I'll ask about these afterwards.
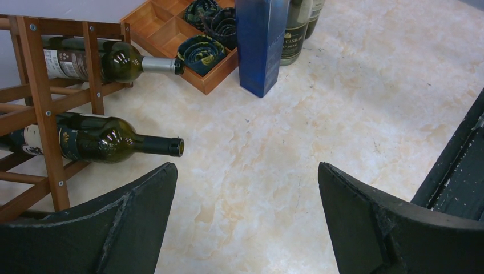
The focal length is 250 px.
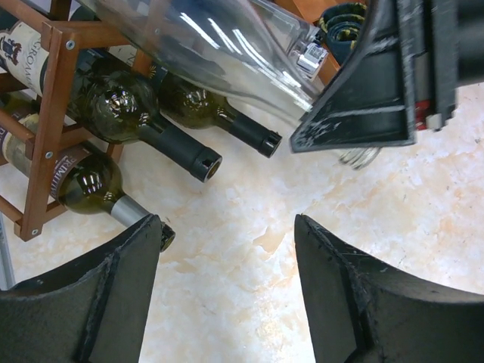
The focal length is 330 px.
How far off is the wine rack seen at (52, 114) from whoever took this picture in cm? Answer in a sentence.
The depth at the wine rack seen at (52, 114) is 26.3 cm.
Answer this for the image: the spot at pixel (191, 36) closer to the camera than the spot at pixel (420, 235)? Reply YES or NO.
YES
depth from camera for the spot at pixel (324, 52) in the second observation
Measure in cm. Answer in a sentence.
The spot at pixel (324, 52) in the second observation sits 32.5 cm from the camera.
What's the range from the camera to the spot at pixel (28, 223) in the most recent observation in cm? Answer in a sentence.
The spot at pixel (28, 223) in the most recent observation has a depth from the camera of 32.6 cm.
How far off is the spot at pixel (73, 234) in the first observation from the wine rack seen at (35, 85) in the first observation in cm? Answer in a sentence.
The vector from the wine rack seen at (35, 85) in the first observation to the spot at pixel (73, 234) in the first observation has a length of 33.9 cm.
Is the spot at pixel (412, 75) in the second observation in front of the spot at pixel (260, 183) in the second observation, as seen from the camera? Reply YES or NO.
YES
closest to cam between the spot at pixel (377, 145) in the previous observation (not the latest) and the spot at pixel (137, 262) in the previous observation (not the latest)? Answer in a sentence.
Looking at the spot at pixel (377, 145) in the previous observation (not the latest) and the spot at pixel (137, 262) in the previous observation (not the latest), the camera sits closer to the spot at pixel (137, 262) in the previous observation (not the latest).
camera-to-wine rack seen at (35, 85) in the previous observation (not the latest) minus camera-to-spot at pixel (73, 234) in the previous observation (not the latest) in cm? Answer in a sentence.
The distance from the camera to the wine rack seen at (35, 85) in the previous observation (not the latest) exceeds that to the spot at pixel (73, 234) in the previous observation (not the latest) by 24.3 cm.
